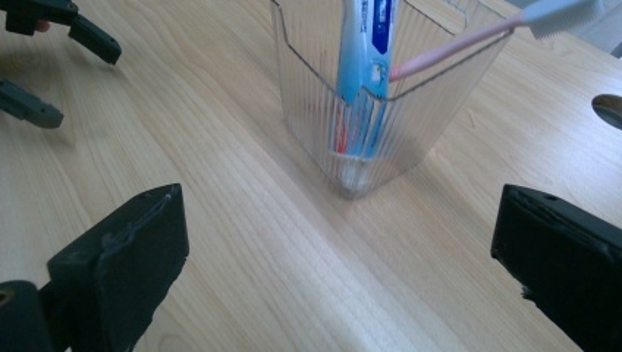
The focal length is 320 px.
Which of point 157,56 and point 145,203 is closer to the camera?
point 145,203

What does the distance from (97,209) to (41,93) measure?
0.477ft

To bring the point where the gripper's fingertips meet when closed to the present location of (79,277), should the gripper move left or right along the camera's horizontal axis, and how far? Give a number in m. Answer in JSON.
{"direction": "left", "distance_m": 0.048}

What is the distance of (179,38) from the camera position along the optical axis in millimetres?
333

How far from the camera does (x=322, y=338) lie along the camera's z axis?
0.187m

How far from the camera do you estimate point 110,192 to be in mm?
233

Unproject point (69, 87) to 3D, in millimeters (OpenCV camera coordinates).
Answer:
(-220, -81, 289)

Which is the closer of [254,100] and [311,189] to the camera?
[311,189]

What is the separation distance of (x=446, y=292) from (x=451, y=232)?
0.043m

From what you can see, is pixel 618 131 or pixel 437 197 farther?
pixel 618 131

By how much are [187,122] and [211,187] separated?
2.78 inches

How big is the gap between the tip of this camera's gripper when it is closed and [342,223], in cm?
11.9

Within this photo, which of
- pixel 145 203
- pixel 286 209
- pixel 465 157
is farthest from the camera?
pixel 465 157

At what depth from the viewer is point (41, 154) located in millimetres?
248

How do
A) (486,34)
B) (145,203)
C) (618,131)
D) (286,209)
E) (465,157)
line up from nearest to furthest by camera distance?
(145,203), (486,34), (286,209), (465,157), (618,131)

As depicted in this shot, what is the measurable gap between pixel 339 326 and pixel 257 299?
5.3 centimetres

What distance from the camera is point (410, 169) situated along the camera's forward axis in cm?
25.5

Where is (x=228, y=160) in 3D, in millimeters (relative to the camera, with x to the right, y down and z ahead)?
(-65, -12, 253)

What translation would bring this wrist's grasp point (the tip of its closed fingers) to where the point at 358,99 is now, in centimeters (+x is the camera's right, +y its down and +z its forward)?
(1.5, -4.5, 4.8)

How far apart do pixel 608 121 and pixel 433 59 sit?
0.226 metres

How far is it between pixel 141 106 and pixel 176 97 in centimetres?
3.1

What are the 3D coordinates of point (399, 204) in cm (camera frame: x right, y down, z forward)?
(6.6, 2.2, 23.7)

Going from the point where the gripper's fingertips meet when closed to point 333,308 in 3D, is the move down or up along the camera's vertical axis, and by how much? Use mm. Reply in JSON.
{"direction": "down", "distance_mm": 76}

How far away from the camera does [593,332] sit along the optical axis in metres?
0.063

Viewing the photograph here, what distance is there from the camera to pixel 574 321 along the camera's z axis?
6.7 centimetres

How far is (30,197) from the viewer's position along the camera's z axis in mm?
228

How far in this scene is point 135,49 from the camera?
0.322 metres
